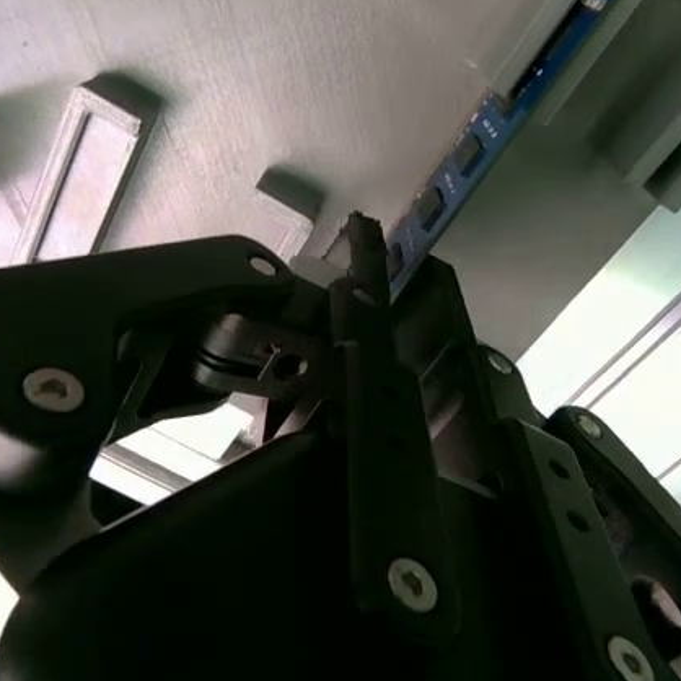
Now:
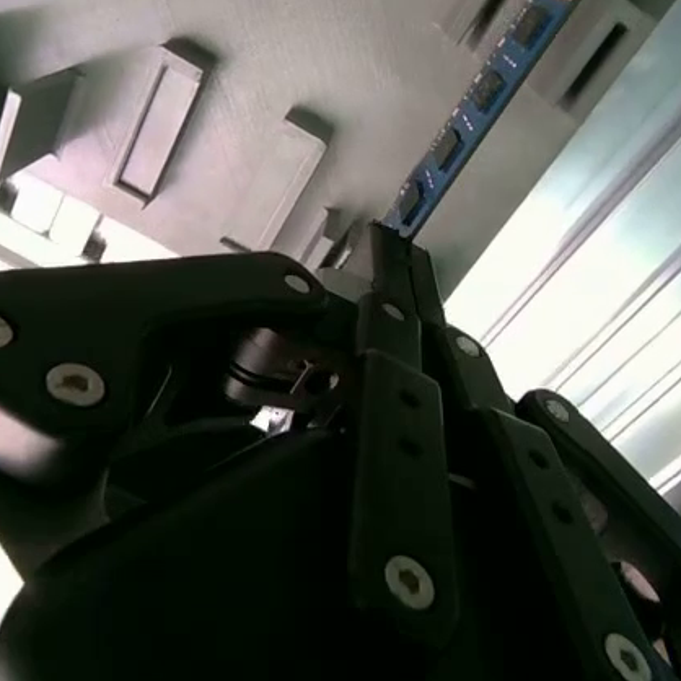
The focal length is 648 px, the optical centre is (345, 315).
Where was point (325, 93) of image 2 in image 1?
[312, 153]
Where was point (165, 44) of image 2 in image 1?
[89, 83]
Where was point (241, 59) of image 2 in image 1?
[198, 103]
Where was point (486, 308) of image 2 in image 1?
hidden
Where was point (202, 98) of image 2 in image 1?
[145, 152]
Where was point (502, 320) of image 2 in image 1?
hidden
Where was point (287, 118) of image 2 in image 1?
[261, 185]
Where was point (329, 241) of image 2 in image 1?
hidden
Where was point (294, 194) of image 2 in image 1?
hidden
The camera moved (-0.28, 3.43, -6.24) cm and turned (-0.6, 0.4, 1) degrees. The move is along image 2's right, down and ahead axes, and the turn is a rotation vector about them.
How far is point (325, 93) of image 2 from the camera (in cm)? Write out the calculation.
In image 1: (312, 153)
Lens distortion: small
With the camera's turn undone = (312, 153) rotated by (0.6, -0.4, -1) degrees = (304, 146)
Disparity in y = 146 - 93 = 53 px
Pixels from centre = 146 - 315 = -169 px
Depth = (focal length · move down - pixels from centre · move ahead) / disparity = (648 · 3.43 - (-169) · (-6.24)) / 53 = (2222.64 - 1054.56) / 53 = 1168.08 / 53 = 22.0 cm
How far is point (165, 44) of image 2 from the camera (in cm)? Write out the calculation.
In image 1: (89, 83)
Lens distortion: small
With the camera's turn undone = (89, 83) rotated by (0.6, -0.4, -1) degrees = (79, 79)
Disparity in x = 79 - 165 = -86 px
Pixels from centre = 79 - 345 = -266 px
Depth = (focal length · move right - pixels from centre · move ahead) / disparity = (648 · (-0.28) - (-266) · (-6.24)) / (-86) = (-181.44 - 1659.84) / (-86) = -1841.28 / (-86) = 21.4 cm
